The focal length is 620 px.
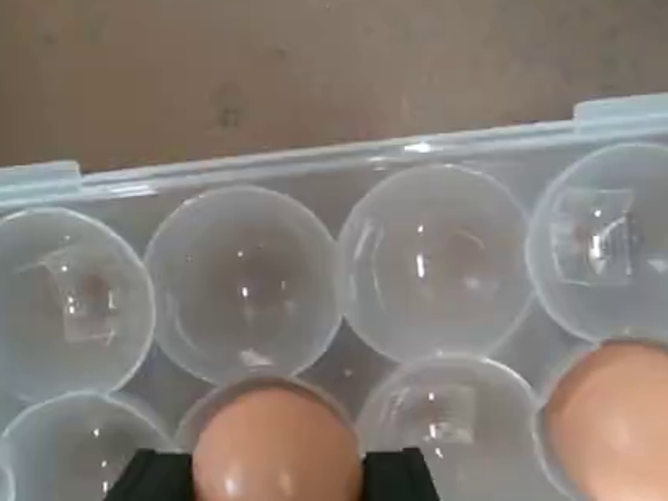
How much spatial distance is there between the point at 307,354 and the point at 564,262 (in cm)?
7.0

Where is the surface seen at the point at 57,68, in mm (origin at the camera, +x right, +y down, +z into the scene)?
(-76, -50, 171)

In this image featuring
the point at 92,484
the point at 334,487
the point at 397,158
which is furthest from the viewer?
the point at 92,484

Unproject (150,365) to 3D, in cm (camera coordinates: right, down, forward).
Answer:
(-4.7, 3.0, 15.7)

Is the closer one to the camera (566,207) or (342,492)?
(342,492)

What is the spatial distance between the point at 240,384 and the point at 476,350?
0.06 m

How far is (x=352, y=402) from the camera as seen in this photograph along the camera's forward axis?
159 millimetres

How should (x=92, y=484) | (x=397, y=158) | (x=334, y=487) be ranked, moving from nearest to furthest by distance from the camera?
1. (x=334, y=487)
2. (x=397, y=158)
3. (x=92, y=484)

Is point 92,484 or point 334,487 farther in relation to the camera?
point 92,484

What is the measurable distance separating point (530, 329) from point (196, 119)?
10.6 centimetres

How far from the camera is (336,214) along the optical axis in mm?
152

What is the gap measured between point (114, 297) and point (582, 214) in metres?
0.12

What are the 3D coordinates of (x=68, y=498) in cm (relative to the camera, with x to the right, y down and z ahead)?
(-7.3, 6.8, 16.5)

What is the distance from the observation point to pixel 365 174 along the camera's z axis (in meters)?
0.15

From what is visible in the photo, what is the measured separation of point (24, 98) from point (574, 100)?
152 mm

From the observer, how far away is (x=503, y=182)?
0.493 ft

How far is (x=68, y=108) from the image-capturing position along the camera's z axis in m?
0.17

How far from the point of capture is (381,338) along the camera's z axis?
158 mm

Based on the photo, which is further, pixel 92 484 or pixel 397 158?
pixel 92 484

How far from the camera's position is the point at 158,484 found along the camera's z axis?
115 millimetres

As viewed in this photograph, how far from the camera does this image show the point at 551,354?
0.16 m

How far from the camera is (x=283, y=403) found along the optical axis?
0.415 feet

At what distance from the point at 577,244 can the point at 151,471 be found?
11.7 centimetres
